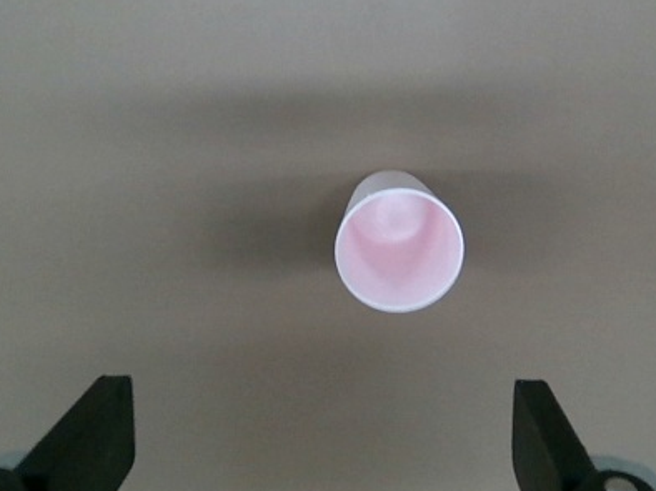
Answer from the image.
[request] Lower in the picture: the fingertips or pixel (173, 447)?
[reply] Pixel (173, 447).
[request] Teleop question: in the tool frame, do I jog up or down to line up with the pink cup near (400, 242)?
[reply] Down.
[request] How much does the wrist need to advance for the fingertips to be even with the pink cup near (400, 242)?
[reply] 29.5 cm.
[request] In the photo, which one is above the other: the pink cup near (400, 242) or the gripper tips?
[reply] The pink cup near (400, 242).
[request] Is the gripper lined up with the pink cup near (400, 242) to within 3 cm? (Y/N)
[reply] N.
